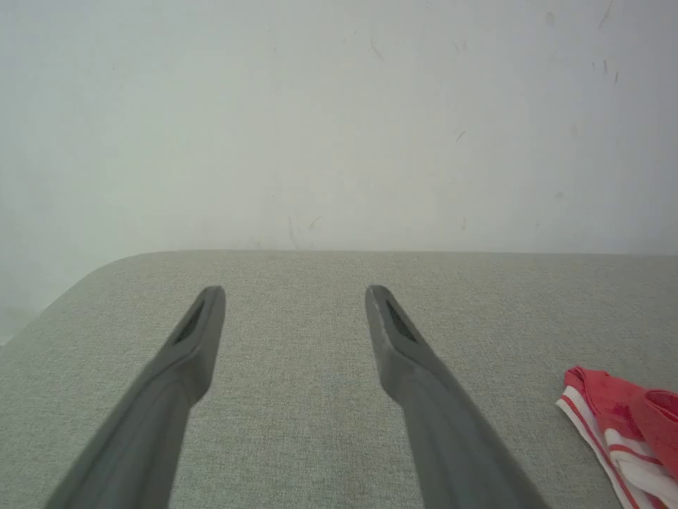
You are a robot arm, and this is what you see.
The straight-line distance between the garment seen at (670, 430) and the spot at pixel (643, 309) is 16 cm.
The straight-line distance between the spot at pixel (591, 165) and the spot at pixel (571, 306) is 27 cm.
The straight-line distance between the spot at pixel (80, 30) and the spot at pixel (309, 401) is 48 cm.
